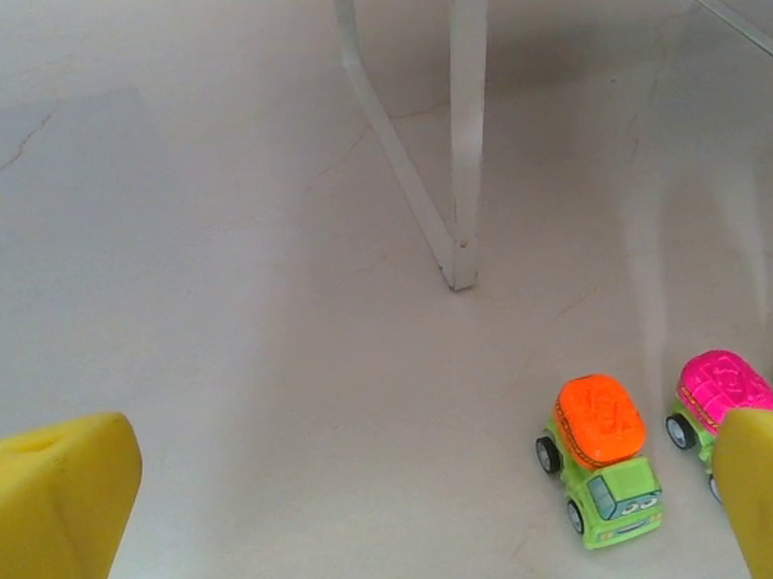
Suppose someone exchanges the positions of the magenta-topped car located at 717,381 and the orange-topped green car located at 591,443; where would the magenta-topped car located at 717,381 sit relative to the orange-topped green car located at 591,443 in the photo, right or left?
A. left B. right
A
Which side of the magenta-topped car located at 717,381 needs a block so the orange-topped green car located at 591,443 can't slide sideways into it, left or right, from the camera's view?
A. right B. left
B
